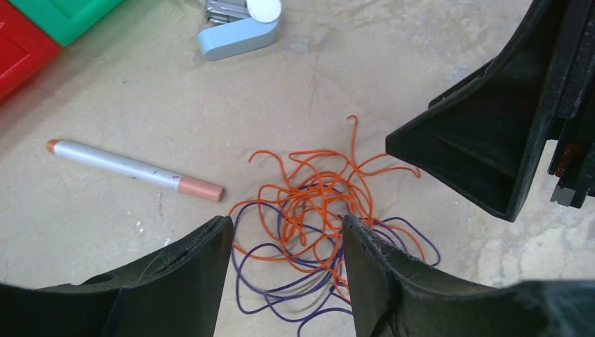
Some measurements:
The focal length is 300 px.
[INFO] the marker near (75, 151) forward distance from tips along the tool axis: 7 centimeters.
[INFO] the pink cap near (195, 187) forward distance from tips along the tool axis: 6 centimeters.
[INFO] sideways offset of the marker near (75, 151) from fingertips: 15 centimeters to the left.
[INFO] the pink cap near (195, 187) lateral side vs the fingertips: Left.
